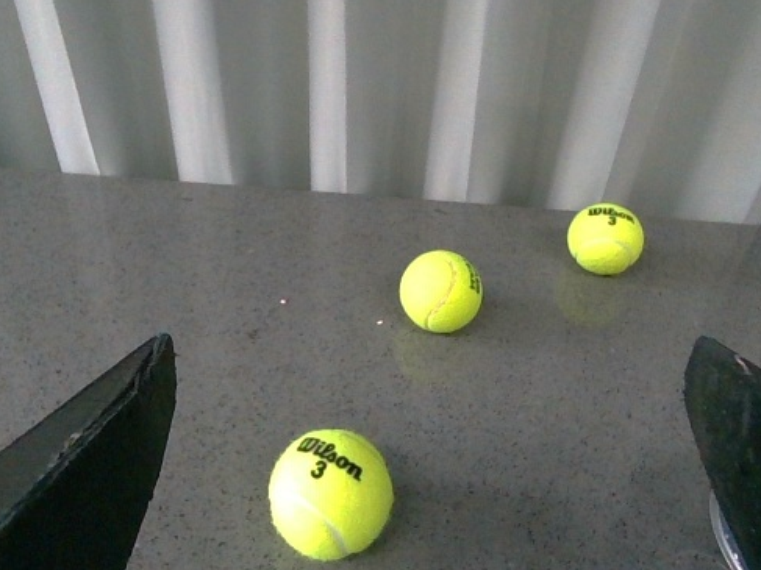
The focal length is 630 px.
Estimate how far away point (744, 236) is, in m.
0.688
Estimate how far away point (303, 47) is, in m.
0.645
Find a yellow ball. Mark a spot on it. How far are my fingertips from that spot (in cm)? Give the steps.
Where the fingertips would meet: at (422, 362), depth ~ 10.2 cm
Yellow ball: at (332, 486), depth ~ 32.1 cm
Ahead = object depth - fingertip depth = 32.1 - 10.2 = 21.9 cm
Right of the fingertips ~ -2.8 cm
Down from the fingertips ~ 11.1 cm
Straight-line distance = sqrt(ahead**2 + right**2 + down**2) = sqrt(21.9**2 + (-2.8)**2 + 11.1**2) = 24.7 cm
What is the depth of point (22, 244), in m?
0.597
